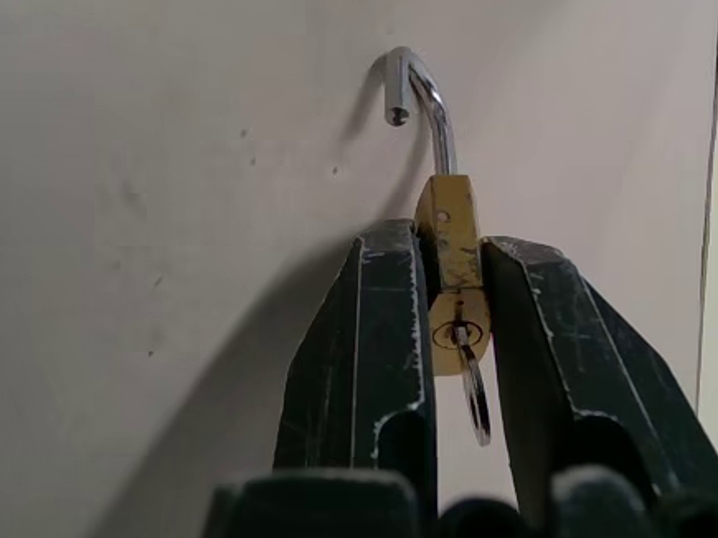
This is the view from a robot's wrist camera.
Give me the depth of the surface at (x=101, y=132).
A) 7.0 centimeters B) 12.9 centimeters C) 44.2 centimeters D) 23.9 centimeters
A
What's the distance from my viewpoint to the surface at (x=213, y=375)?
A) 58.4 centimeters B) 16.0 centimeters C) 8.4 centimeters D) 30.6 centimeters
C
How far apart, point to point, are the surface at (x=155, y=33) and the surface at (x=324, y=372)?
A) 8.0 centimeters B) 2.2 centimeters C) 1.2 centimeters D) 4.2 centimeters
D
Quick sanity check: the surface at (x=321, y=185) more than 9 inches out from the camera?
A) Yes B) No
B
